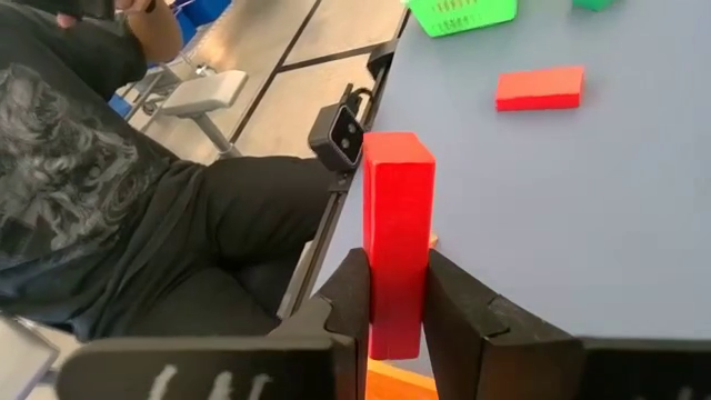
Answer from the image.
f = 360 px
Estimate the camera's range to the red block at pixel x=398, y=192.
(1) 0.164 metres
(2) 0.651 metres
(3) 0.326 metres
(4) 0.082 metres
(4) 0.082 metres
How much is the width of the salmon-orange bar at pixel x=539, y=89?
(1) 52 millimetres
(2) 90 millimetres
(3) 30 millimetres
(3) 30 millimetres
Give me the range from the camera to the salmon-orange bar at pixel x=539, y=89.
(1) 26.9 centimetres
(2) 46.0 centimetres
(1) 26.9 centimetres
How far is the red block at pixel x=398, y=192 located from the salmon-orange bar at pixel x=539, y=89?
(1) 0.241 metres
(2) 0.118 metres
(1) 0.241 metres
